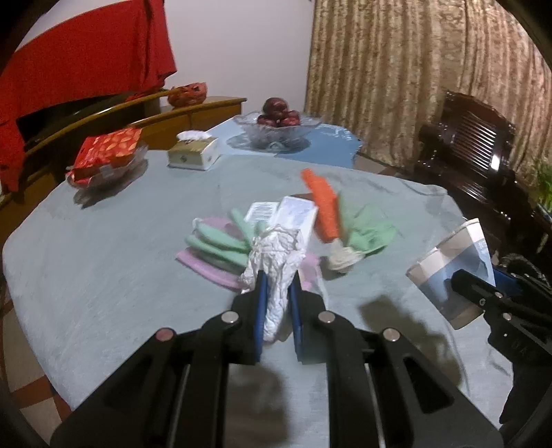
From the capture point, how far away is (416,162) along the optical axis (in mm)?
1080

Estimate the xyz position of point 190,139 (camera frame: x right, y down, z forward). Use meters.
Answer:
(-0.223, -0.220, 0.473)

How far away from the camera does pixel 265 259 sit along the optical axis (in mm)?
117

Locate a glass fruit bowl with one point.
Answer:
(279, 132)

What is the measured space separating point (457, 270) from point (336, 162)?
1.610 ft

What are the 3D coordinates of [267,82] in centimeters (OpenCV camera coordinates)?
(-11.4, -144.1, 176.8)

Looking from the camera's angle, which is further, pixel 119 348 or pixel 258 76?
pixel 258 76

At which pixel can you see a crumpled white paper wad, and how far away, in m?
(276, 255), 0.117 m

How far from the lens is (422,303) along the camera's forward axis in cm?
22.0

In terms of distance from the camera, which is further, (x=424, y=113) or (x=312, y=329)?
(x=424, y=113)

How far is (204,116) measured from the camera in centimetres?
112.9

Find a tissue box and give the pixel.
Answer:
(195, 153)

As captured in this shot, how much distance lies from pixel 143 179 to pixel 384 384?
0.59 metres

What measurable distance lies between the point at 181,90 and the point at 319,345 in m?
1.41

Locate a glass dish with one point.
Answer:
(110, 176)

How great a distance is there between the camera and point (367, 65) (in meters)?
1.55

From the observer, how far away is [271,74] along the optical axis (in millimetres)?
1746

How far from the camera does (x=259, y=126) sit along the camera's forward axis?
0.53 m

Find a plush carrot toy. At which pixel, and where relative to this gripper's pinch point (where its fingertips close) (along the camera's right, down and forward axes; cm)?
(324, 207), offset (7.1, -6.4, 19.0)

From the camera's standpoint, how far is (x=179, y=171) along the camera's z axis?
0.49m

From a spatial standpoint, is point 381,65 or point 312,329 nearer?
point 312,329

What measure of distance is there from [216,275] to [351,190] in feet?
1.02
